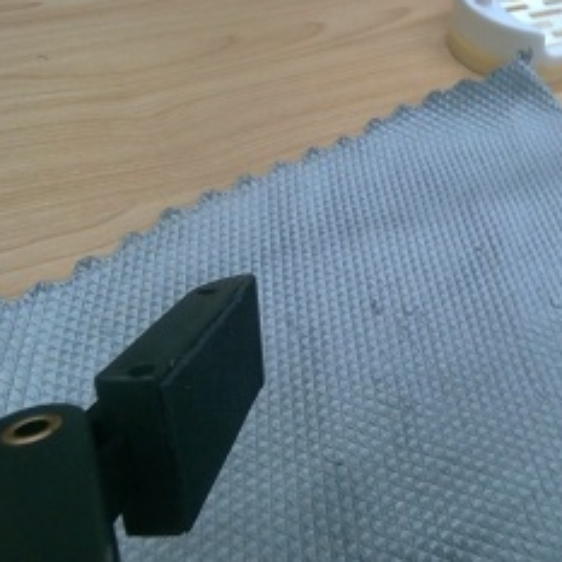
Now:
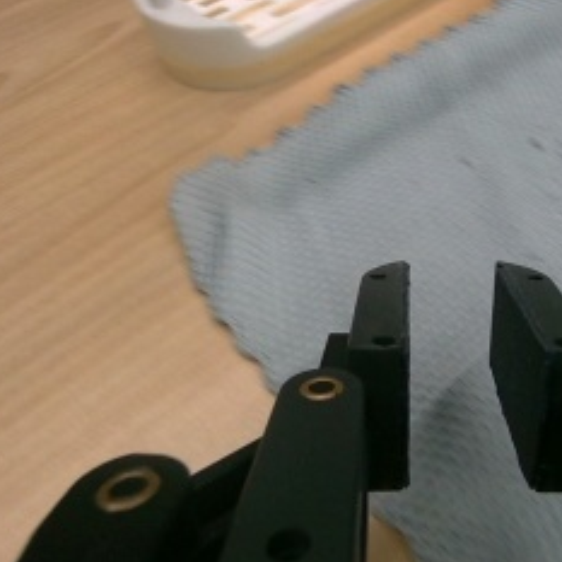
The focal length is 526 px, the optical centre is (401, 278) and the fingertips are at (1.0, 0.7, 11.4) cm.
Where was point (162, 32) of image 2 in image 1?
[479, 23]
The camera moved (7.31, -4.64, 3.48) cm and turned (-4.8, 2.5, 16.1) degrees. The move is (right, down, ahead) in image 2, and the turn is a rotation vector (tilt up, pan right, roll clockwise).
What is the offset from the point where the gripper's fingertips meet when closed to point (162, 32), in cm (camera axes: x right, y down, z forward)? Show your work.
Match in image 1: (479, 23)
Lens distortion: small
Without the rotation = (479, 23) rotated by (4.8, -2.5, -16.1) degrees = (376, -42)
Shift in x = 376 - 162 = 214 px
Pixels from centre = 376 - 401 = -25 px
Depth = (focal length * move right - pixels from centre * move ahead) / shift = (526 * 7.31 - (-25) * 3.48) / 214 = (3845.06 - (-87)) / 214 = 3932.06 / 214 = 18.4 cm
Right of the camera = (x - centre x) * depth / focal length = (162 - 401) * 18.4 / 526 = -8.4 cm
Down from the camera = (y - centre y) * depth / focal length = (32 - 278) * 18.4 / 526 = -8.6 cm
From the fingertips = (right, down, depth) - fingertips = (-8.4, -8.6, 18.4) - (1.0, 0.7, 11.4) = (-9.4, -9.3, 7.0) cm
Between the fingers? no
